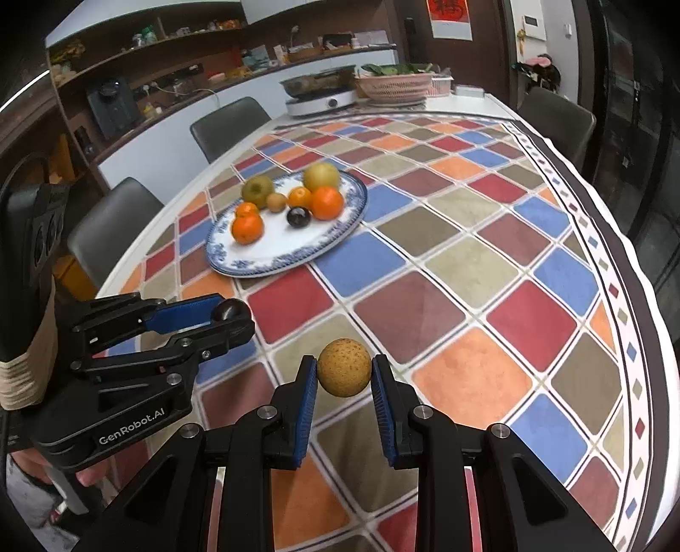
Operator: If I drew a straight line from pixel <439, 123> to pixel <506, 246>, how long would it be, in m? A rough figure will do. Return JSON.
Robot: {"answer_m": 0.43}
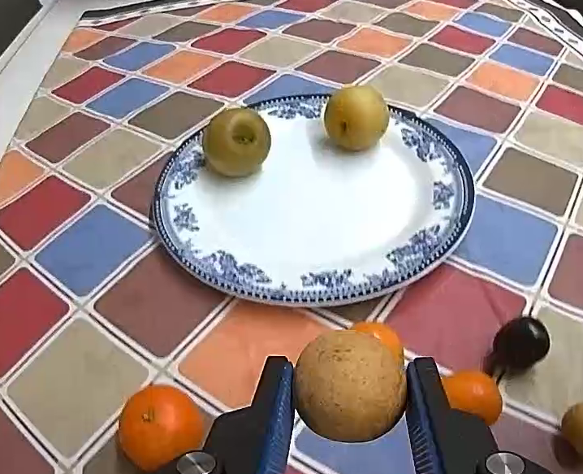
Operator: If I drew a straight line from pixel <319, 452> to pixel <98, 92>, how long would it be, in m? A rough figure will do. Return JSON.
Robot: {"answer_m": 0.43}
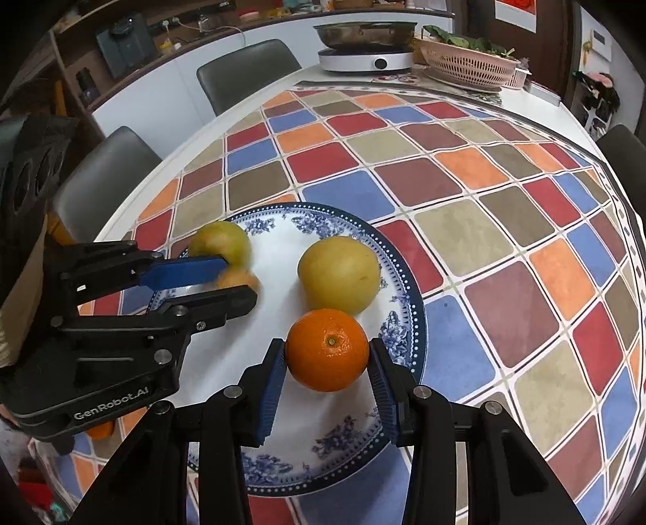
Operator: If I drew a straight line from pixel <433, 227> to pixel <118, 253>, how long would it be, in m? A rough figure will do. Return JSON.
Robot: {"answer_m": 0.23}
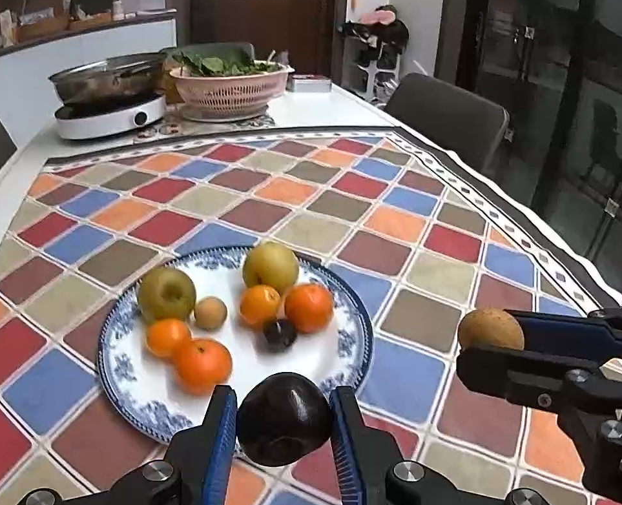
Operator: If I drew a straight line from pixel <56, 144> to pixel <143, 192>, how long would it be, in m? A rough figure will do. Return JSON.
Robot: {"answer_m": 0.39}
